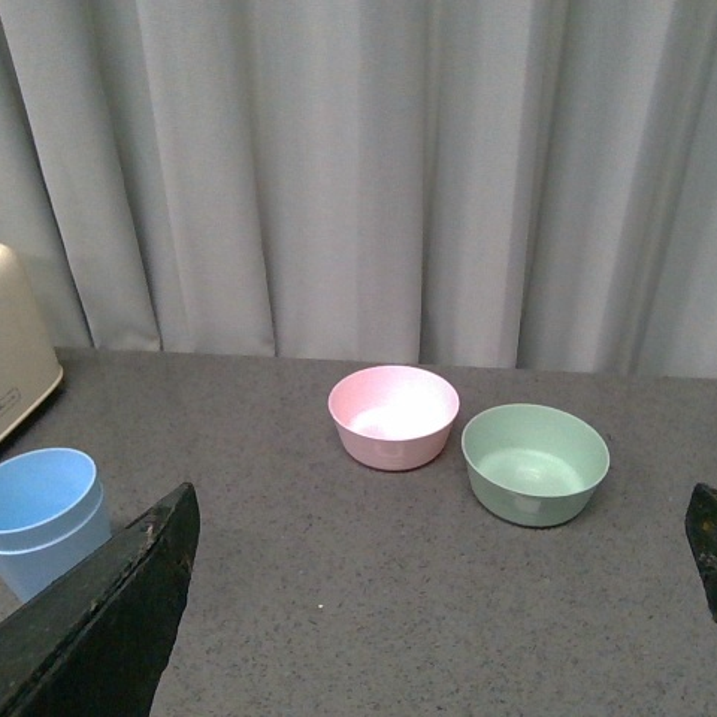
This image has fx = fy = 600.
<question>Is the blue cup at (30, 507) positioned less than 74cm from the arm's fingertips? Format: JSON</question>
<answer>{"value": true}</answer>
